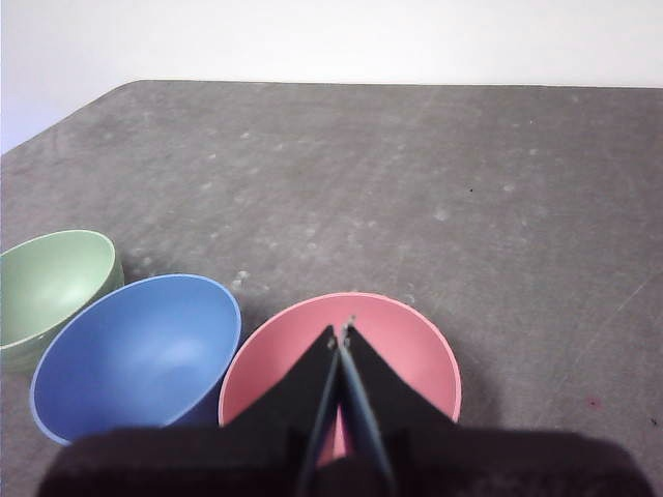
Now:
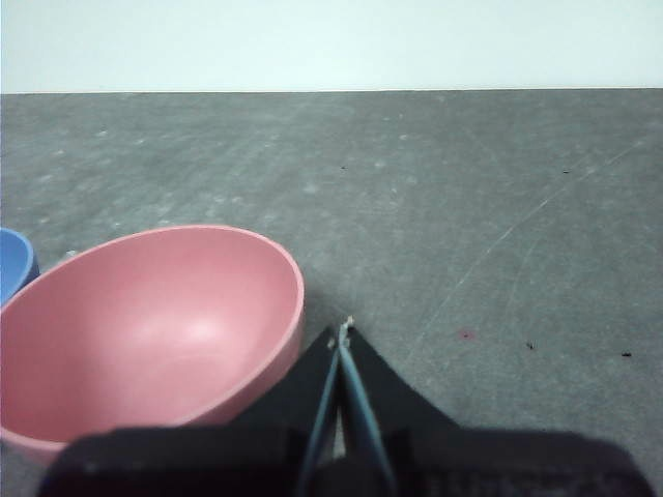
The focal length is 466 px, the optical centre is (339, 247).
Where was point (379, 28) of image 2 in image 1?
[513, 22]
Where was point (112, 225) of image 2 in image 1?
[270, 245]
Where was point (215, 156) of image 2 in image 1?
[349, 169]
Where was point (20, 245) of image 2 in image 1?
[224, 295]
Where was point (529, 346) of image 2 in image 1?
[654, 422]
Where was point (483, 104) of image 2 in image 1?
[622, 108]
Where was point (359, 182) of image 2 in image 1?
[489, 211]
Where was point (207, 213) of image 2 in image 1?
[348, 238]
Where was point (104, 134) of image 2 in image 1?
[246, 135]
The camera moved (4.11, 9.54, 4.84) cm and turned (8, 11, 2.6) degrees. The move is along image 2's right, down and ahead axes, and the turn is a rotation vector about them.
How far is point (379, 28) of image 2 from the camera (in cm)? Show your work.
In image 1: (513, 22)
Lens distortion: small
Corrected for the turn = (513, 22) rotated by (-8, -11, -2.6) degrees = (402, 101)
Parallax in y = 101 - 28 = 73 px
Pixels from centre = 101 - 247 = -146 px
Depth = (focal length * move down - pixels from centre * move ahead) / parallax = (466 * 9.54 - (-146) * 4.84) / 73 = (4445.64 - (-706.64)) / 73 = 5152.28 / 73 = 70.6 cm
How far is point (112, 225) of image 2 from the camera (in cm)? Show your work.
In image 1: (270, 245)
Lens distortion: small
Corrected for the turn = (270, 245) rotated by (-8, -11, -2.6) degrees = (175, 318)
Parallax in y = 318 - 225 = 93 px
Pixels from centre = 318 - 247 = 71 px
Depth = (focal length * move down - pixels from centre * move ahead) / parallax = (466 * 9.54 - 71 * 4.84) / 93 = (4445.64 - 343.64) / 93 = 4102 / 93 = 44.1 cm
